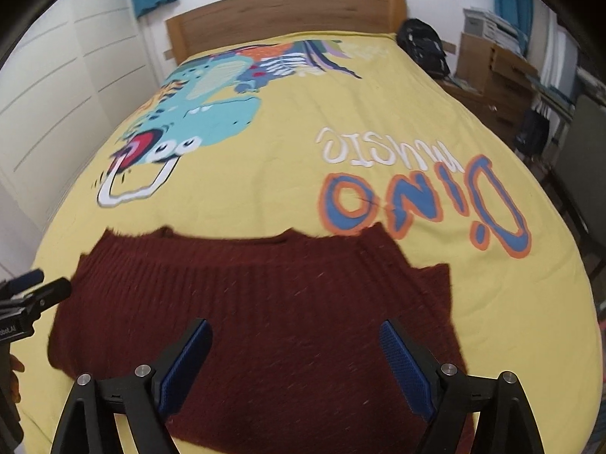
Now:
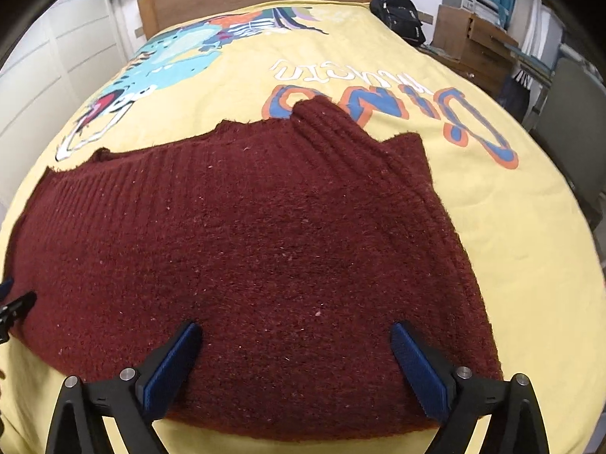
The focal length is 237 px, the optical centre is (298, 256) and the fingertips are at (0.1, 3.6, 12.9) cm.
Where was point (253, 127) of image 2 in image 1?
[321, 244]
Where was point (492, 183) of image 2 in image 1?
[502, 282]
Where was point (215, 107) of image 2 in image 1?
[272, 193]
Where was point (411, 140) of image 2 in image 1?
[442, 274]
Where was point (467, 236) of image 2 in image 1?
[469, 340]
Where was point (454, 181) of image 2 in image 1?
[469, 288]
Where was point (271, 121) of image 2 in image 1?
[336, 240]
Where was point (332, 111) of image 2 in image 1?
[388, 245]
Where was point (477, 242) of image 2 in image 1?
[476, 343]
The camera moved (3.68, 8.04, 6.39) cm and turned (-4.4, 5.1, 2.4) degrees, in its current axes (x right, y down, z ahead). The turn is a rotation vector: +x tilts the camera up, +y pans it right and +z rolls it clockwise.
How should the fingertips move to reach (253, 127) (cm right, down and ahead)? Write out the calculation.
Match in image 1: (321, 244)
Lens distortion: too large to triangulate
Estimated depth ~ 17.8 cm
Right of the camera ~ -3.8 cm
Down from the camera ~ -11.0 cm
From the fingertips = (right, down, depth) - fingertips = (-3.8, -11.0, 17.8) - (0.1, 3.6, 12.9) = (-3.9, -14.6, 4.9) cm
Between the fingers? no
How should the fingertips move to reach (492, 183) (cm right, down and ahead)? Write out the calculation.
Match in image 1: (502, 282)
Lens distortion: too large to triangulate
Estimated depth ~ 17.1 cm
Right of the camera ~ 19.8 cm
Down from the camera ~ -7.4 cm
From the fingertips = (right, down, depth) - fingertips = (19.8, -7.4, 17.1) - (0.1, 3.6, 12.9) = (19.7, -11.0, 4.2) cm
Between the fingers? no
